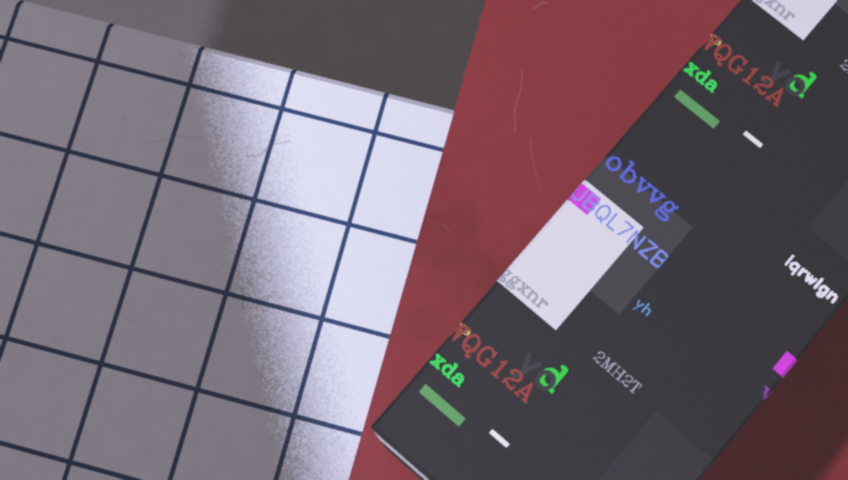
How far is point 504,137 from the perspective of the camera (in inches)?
16.62

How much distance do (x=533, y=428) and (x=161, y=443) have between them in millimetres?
144

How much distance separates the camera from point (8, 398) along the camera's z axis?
1.340 feet

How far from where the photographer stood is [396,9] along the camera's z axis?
135.1 cm

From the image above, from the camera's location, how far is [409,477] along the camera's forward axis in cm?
40.1

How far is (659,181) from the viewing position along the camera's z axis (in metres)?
0.318

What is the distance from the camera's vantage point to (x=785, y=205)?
316 mm

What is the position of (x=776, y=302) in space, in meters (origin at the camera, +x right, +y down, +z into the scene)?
(0.081, 0.014, 0.312)

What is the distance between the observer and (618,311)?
311 mm

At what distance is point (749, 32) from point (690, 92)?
0.021 m

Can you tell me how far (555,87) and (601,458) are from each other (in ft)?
0.508

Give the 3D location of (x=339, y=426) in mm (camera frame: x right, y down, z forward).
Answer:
(-25, 56, 406)

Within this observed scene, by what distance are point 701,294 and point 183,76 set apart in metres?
0.193

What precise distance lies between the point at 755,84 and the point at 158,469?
0.678ft

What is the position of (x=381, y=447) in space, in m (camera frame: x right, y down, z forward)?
(-0.013, 0.062, 0.403)

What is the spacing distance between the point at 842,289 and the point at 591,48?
0.470 feet

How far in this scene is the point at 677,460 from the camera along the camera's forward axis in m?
0.304

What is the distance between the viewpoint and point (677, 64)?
426 millimetres
